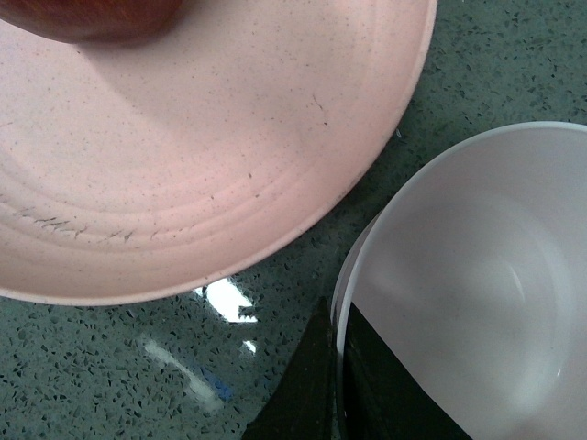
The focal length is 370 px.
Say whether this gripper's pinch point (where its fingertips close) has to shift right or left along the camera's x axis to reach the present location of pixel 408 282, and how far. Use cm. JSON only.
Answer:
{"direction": "right", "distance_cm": 3.5}

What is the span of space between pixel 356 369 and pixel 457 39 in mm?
140

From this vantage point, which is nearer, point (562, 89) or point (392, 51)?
point (392, 51)

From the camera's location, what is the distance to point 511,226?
0.13 meters

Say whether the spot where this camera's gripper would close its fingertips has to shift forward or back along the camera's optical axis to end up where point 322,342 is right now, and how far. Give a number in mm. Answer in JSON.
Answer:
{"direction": "back", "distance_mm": 20}

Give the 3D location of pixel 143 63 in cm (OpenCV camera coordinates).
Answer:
(-5.7, -6.1, 13.8)

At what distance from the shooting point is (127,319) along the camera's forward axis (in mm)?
138

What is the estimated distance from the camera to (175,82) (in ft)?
0.45

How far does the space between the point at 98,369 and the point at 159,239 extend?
56 millimetres

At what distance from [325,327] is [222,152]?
0.266 ft

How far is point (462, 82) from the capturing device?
0.15m

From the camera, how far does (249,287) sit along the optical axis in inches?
5.55

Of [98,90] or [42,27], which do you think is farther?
[98,90]

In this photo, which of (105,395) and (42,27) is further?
(105,395)

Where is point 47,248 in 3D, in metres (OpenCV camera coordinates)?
(-0.084, 0.008, 0.123)

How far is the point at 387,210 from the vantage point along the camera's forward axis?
0.293 feet

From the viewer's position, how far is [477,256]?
0.14 meters

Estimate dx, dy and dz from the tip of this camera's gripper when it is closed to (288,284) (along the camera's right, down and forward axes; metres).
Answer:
(-0.010, 0.001, 0.040)

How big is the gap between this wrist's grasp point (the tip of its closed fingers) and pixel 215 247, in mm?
42

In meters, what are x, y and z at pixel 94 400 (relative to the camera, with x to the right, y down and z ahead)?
(-0.075, 0.066, 0.135)

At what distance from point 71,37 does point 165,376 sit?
123 millimetres

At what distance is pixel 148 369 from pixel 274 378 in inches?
1.88

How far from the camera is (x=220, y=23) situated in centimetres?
14.0

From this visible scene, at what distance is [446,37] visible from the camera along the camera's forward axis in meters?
0.15
